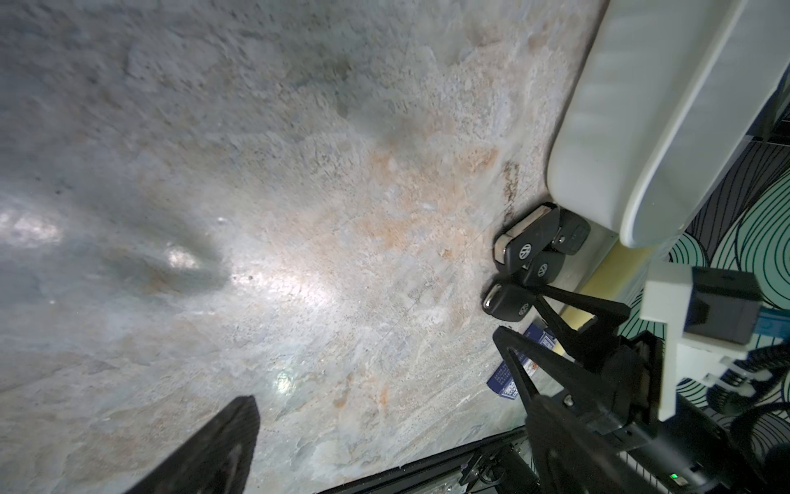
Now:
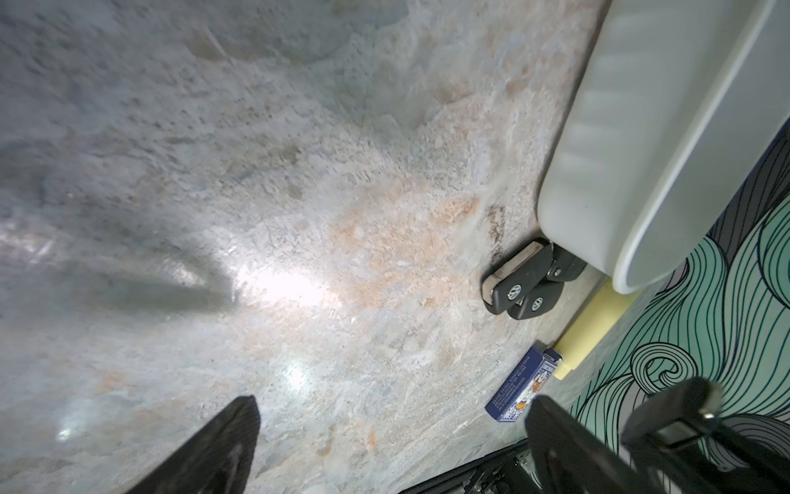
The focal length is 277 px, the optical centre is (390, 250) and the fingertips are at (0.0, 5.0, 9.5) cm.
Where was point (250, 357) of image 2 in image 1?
[285, 281]
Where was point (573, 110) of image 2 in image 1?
[585, 72]
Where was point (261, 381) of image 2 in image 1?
[291, 310]
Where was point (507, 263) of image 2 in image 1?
[518, 224]
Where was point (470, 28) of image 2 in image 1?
out of view
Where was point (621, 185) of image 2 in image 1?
[630, 135]
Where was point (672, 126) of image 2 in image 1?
[680, 73]
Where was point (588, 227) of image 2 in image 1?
[597, 183]
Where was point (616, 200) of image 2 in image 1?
[626, 152]
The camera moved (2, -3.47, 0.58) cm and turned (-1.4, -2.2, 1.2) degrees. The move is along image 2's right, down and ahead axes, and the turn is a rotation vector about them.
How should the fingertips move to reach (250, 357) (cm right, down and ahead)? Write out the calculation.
Match in image 1: (285, 281)
Lens distortion: small
Corrected for the turn = (285, 281) rotated by (1.4, 2.2, -1.2) degrees = (298, 276)
Disparity in y = 276 - 357 = -81 px
Pixels from centre = 276 - 250 = 26 px
Depth = (focal length · move down - pixels from centre · move ahead) / disparity = (277 · (-3.47) - 26 · 0.58) / (-81) = (-961.19 - 15.08) / (-81) = -976.27 / (-81) = 12.1 cm
Right of the camera ≈ -6.2 cm
Down from the camera ≈ 4.3 cm
Offset = (right, down, depth) - fingertips = (-6.2, 4.3, 12.1) - (0.0, 5.0, 9.5) = (-6.2, -0.7, 2.6) cm
Would the fingertips close on that exact spot? no
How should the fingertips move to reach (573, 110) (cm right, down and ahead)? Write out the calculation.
Match in image 1: (585, 72)
Lens distortion: small
Corrected for the turn = (585, 72) rotated by (1.4, 2.2, -1.2) degrees = (601, 53)
Disparity in y = 53 - 110 = -57 px
Pixels from centre = 53 - 250 = -197 px
Depth = (focal length · move down - pixels from centre · move ahead) / disparity = (277 · (-3.47) - (-197) · 0.58) / (-57) = (-961.19 - (-114.26)) / (-57) = -846.93 / (-57) = 14.9 cm
Right of the camera ≈ 9.9 cm
Down from the camera ≈ -7.1 cm
Offset = (right, down, depth) - fingertips = (9.9, -7.1, 14.9) - (0.0, 5.0, 9.5) = (9.9, -12.1, 5.4) cm
Would the fingertips close on that exact spot? no
